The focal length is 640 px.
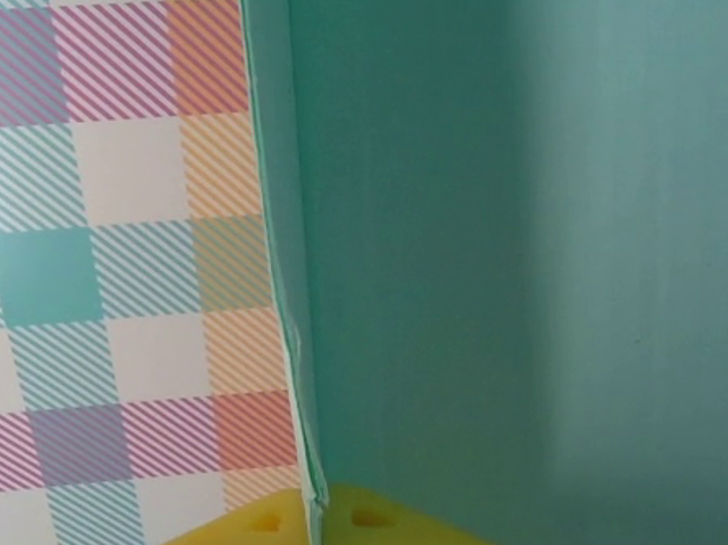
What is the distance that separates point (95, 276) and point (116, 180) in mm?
89

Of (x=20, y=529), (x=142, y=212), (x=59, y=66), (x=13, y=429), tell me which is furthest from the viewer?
(x=20, y=529)

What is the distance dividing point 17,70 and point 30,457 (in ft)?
1.19

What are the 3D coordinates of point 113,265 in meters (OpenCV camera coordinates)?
(-0.220, -0.007, 0.548)

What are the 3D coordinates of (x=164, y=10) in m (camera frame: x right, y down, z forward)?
(-0.156, -0.204, 0.489)

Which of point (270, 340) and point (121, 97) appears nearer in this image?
point (121, 97)

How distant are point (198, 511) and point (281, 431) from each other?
128 millimetres

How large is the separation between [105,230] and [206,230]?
3.41 inches

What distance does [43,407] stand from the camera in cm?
58.3

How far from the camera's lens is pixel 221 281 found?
1.865 ft

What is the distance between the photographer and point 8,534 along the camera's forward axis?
62.5 cm

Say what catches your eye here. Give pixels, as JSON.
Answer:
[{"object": "thin upright sheet", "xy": [273, 132]}]

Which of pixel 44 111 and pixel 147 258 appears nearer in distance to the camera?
pixel 44 111

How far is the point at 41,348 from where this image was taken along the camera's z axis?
0.56m

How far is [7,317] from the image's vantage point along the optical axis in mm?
549

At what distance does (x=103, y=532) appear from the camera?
0.64 metres

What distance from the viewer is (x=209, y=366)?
594mm

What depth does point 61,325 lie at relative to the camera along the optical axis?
0.56m
